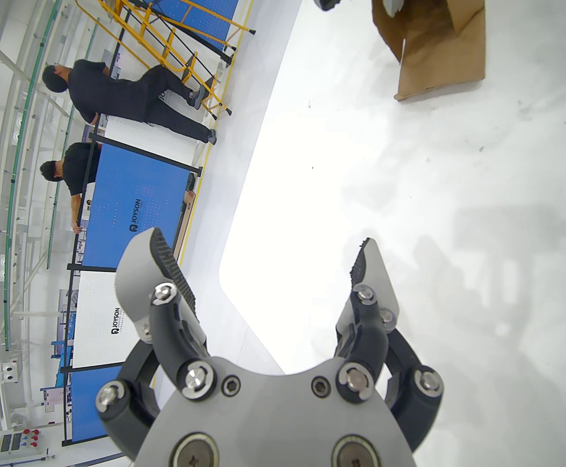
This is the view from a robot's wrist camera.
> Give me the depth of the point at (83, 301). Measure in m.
2.26
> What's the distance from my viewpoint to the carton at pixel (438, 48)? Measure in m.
0.19
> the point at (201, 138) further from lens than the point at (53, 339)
no
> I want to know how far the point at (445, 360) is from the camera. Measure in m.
0.17
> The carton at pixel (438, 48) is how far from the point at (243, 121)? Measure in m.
2.07
